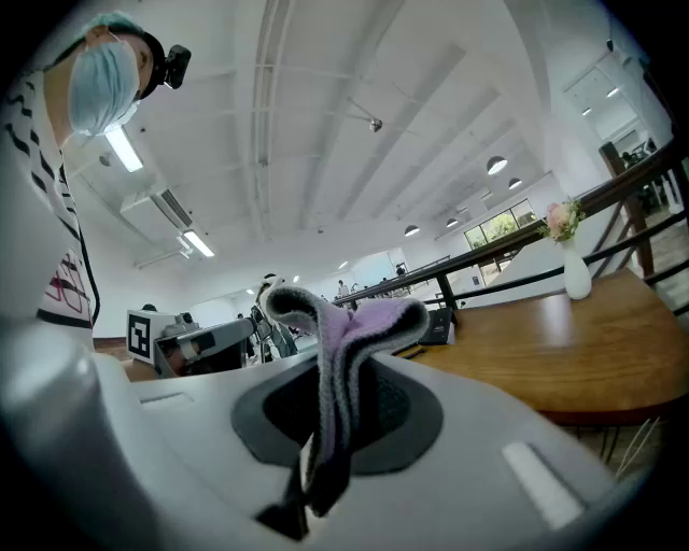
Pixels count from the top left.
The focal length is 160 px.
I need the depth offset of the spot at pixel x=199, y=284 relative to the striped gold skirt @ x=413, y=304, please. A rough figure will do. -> No striped gold skirt visible.
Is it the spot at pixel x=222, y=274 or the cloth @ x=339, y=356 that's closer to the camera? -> The cloth @ x=339, y=356.
